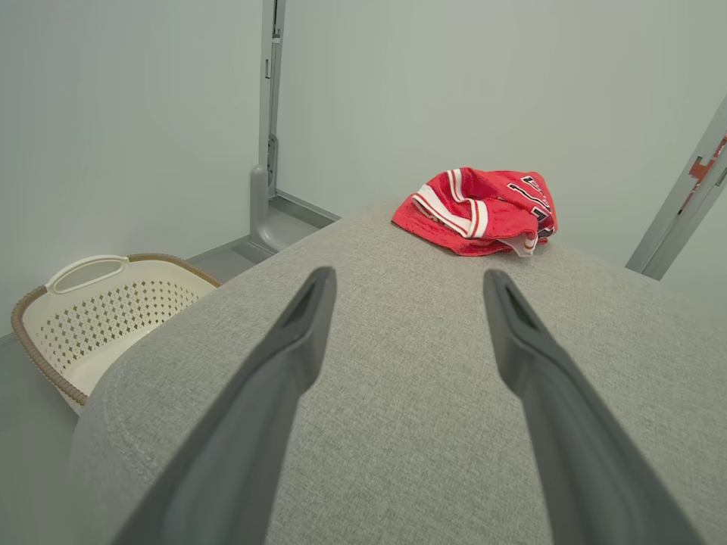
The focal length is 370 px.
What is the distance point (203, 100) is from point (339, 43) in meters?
0.398

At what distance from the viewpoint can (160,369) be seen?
0.263m

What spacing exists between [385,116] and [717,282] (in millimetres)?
793

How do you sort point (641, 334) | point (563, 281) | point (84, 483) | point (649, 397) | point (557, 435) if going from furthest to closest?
point (563, 281) → point (641, 334) → point (649, 397) → point (84, 483) → point (557, 435)

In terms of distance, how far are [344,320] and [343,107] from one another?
2.576ft

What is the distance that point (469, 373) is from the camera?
0.268 m

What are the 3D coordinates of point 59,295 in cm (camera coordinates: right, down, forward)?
(-45.8, 3.5, 58.7)

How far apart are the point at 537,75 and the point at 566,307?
1.838ft

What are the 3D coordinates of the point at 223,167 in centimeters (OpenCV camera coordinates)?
(-28.0, -21.1, 75.8)

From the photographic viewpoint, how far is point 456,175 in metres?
0.443

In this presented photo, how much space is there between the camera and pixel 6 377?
57.9 centimetres

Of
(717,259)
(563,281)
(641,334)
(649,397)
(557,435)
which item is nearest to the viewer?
(557,435)

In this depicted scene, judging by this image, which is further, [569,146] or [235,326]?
[569,146]

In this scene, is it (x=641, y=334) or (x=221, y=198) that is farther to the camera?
(x=221, y=198)

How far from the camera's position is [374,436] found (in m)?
0.229

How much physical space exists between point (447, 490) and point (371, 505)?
4.3 centimetres

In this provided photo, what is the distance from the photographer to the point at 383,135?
2.984 feet

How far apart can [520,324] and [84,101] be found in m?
0.644

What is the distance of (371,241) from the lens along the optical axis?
41.7 cm

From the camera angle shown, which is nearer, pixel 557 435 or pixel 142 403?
pixel 557 435

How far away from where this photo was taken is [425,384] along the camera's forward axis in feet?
0.846

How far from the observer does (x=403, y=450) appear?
0.223 m

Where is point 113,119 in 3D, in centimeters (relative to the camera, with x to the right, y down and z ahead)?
(-36.3, -22.2, 55.1)
